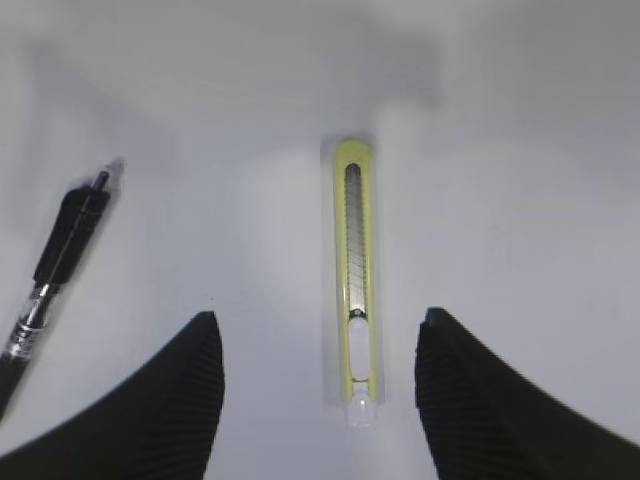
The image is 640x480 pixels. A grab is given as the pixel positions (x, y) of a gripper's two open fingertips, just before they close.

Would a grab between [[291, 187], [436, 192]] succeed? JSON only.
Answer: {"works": false, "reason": "slips"}

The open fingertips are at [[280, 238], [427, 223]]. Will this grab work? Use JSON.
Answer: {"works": true}

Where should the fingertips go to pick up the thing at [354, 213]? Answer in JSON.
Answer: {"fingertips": [[290, 353], [425, 355]]}

